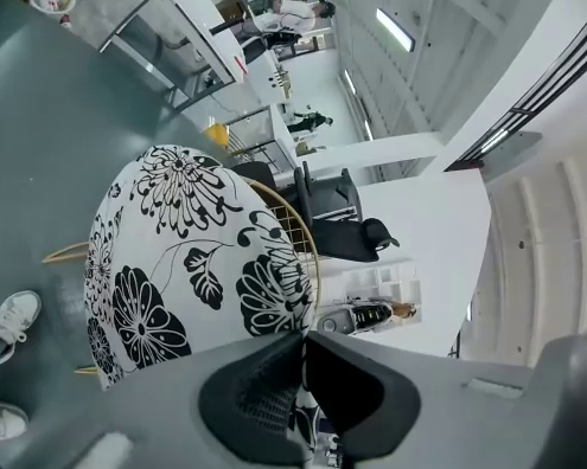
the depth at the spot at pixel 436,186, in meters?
Its depth is about 2.411 meters.

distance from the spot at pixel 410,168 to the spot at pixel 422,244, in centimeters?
Somewhere around 139.1 centimeters.

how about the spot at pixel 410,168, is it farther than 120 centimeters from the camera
yes

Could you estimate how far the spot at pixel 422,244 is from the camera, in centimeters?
I'd say 235.1 centimeters.

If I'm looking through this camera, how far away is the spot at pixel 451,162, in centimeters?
It's about 205.5 centimeters away.

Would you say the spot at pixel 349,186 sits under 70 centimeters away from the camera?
no

